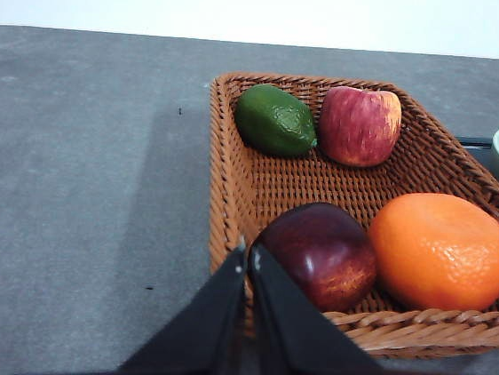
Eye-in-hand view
Q1. Does a 200 mm opening suffice to grasp the red-yellow apple at <359, 121> across its width?
A1. yes

Q2. Given the orange fruit and the red-yellow apple at <359, 121>, return the one farther from the camera.
A2. red-yellow apple

Q3. How far away from the viewer does the brown wicker basket sit in millimeters? Just the number.
A3. 339

